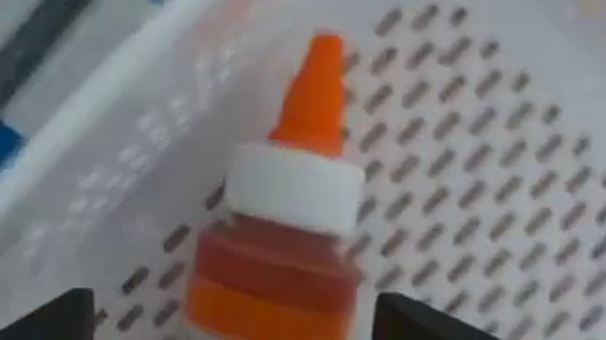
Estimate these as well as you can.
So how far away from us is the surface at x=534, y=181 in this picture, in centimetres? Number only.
15.7
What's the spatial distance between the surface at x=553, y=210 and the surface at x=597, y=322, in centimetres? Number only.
3.0
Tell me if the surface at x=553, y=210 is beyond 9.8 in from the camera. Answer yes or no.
No.
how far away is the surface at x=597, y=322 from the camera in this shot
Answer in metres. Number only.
0.161
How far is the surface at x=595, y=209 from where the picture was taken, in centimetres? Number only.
16.0
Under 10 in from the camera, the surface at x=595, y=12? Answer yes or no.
Yes.
